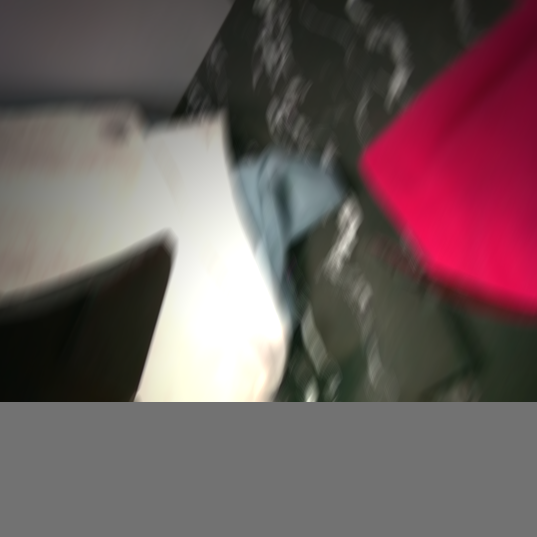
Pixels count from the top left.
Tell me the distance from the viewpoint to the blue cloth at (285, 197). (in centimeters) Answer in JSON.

{"value_cm": 30}

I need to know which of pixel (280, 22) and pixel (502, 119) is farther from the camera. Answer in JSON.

{"value": "pixel (280, 22)"}

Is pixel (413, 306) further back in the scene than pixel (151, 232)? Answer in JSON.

{"value": false}

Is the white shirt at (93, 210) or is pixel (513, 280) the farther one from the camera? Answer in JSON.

{"value": "white shirt at (93, 210)"}

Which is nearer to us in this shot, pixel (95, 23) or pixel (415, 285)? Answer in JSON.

{"value": "pixel (415, 285)"}

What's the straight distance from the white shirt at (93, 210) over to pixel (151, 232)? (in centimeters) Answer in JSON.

{"value_cm": 6}

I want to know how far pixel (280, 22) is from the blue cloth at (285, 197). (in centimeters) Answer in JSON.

{"value_cm": 16}

